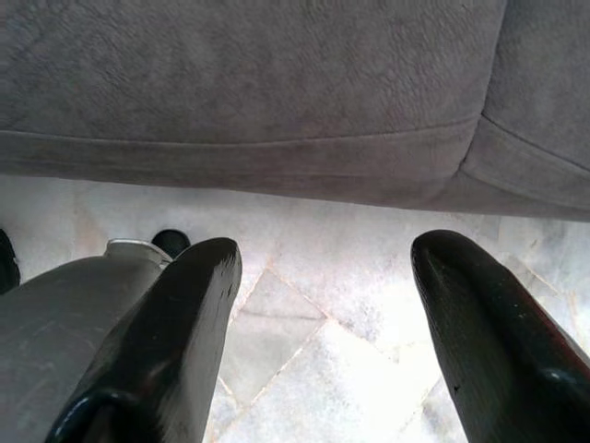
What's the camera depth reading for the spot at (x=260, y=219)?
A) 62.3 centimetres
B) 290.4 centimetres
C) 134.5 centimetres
A
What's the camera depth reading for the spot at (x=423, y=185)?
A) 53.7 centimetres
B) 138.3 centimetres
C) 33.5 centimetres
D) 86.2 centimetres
C
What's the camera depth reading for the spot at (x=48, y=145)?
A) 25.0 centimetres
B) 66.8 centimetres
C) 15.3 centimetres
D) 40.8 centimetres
A
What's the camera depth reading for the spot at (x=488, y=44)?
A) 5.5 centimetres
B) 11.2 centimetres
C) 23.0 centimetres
C
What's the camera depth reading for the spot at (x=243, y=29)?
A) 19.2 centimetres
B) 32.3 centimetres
A
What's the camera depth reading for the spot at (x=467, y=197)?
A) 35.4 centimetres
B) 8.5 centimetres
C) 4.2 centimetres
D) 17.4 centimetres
A
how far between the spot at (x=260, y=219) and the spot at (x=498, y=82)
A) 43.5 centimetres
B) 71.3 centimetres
A
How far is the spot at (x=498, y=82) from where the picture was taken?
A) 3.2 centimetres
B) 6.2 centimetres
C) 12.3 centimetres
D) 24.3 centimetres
D
